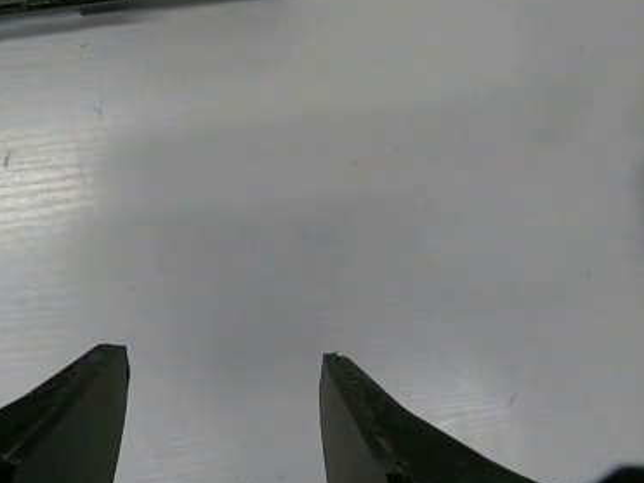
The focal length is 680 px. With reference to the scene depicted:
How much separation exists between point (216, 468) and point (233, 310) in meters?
0.087

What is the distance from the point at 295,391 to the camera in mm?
367

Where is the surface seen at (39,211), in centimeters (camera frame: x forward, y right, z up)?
(32.1, -13.8, 1.5)

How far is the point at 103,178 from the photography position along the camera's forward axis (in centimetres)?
32.9

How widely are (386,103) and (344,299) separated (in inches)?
4.15

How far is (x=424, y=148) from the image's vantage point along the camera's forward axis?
1.234ft

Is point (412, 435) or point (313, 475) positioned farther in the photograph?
point (313, 475)

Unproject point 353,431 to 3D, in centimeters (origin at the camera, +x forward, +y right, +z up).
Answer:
(9.8, 0.4, -2.7)

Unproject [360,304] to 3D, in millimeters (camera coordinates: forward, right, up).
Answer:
(373, 20, -35)

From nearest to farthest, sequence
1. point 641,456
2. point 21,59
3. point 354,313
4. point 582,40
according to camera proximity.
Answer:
point 21,59 < point 354,313 < point 582,40 < point 641,456

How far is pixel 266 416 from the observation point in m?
0.363

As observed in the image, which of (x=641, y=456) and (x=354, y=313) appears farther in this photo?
(x=641, y=456)

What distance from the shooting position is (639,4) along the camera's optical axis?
40.6cm

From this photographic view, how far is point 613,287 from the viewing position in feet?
1.373

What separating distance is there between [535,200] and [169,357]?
22.0 cm

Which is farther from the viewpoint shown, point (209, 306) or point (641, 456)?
point (641, 456)

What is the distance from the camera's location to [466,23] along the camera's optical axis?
37.7cm

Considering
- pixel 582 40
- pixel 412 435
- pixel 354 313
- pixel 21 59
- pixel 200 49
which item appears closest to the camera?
pixel 412 435

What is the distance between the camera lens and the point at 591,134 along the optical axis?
1.328ft

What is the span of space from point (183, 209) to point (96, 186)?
44 mm

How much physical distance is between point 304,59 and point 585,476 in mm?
300

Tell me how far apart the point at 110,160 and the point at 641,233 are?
30.6cm

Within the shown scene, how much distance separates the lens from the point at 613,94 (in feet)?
1.333
